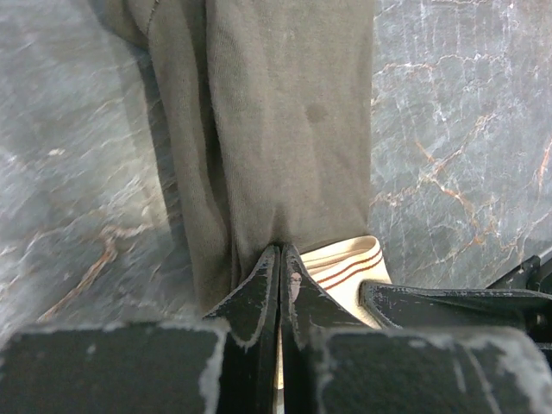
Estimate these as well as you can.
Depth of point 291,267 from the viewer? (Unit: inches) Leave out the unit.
4.7
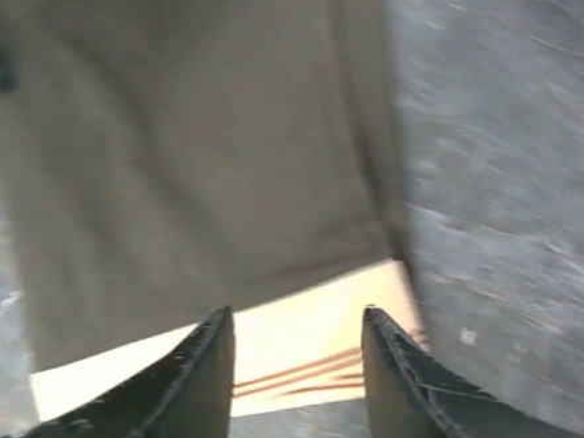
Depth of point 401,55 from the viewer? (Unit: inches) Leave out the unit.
9.4
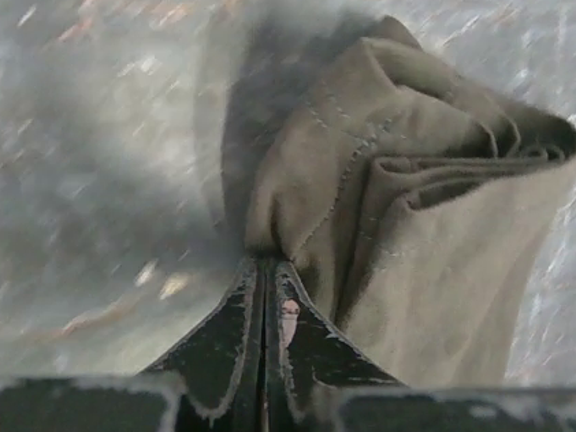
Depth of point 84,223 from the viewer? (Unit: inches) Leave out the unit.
5.0
